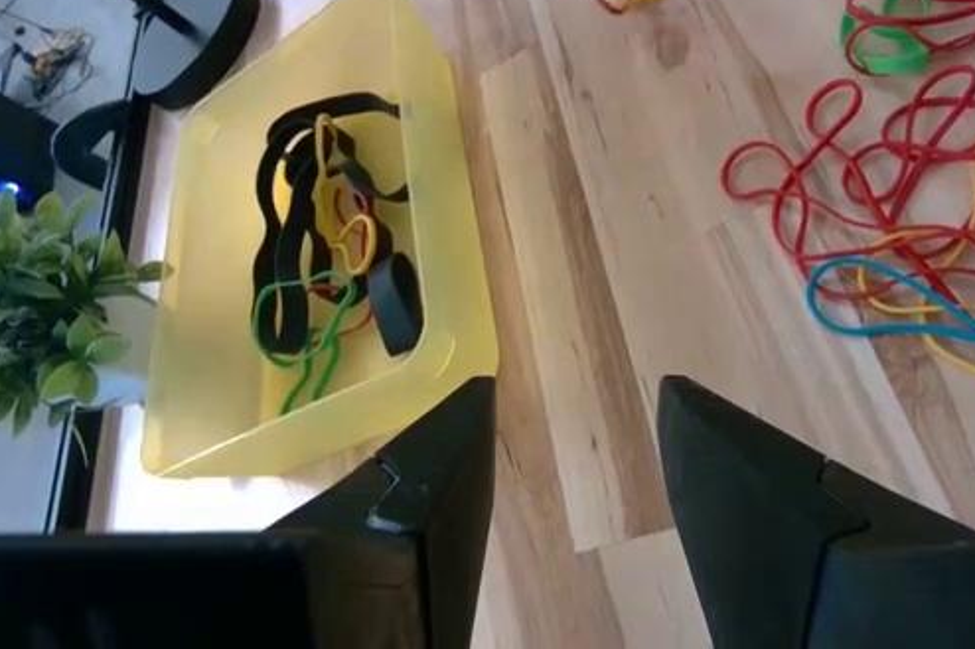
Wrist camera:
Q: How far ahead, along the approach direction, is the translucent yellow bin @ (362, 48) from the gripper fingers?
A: about 33.4 centimeters
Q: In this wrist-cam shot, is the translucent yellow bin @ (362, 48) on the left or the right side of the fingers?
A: left
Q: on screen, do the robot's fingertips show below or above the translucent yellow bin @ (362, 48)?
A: below
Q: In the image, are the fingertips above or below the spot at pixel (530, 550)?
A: above
